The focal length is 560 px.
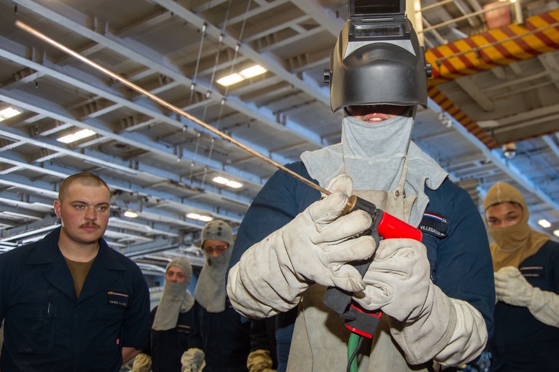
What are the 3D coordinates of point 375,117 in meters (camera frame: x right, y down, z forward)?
(0.35, -0.25, 2.05)

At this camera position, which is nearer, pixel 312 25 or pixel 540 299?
pixel 540 299

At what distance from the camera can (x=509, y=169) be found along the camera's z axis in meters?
14.7

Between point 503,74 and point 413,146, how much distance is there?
8115mm

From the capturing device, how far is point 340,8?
823 centimetres

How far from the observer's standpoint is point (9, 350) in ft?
9.49

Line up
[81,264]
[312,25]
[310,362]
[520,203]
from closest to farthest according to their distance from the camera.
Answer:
[310,362] → [81,264] → [520,203] → [312,25]

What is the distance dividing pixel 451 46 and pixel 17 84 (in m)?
7.19

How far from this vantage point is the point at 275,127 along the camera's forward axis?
11843 mm

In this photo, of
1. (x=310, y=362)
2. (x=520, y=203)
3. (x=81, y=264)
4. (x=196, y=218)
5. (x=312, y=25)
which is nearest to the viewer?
(x=310, y=362)

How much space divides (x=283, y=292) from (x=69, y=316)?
1883mm

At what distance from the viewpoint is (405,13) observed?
6.89ft

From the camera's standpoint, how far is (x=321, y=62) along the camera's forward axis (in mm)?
9375

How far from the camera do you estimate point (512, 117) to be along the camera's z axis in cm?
964

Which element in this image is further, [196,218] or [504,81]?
[196,218]

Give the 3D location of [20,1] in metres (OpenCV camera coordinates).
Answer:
(-3.31, -2.36, 7.14)

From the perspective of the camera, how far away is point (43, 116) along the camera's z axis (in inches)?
420

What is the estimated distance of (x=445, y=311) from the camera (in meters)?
1.60

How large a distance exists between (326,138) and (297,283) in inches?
465

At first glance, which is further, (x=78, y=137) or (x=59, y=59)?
(x=78, y=137)

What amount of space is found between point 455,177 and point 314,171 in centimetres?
1422

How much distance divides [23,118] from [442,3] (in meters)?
8.70

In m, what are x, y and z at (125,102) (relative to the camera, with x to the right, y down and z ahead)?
(-2.83, -1.53, 10.27)
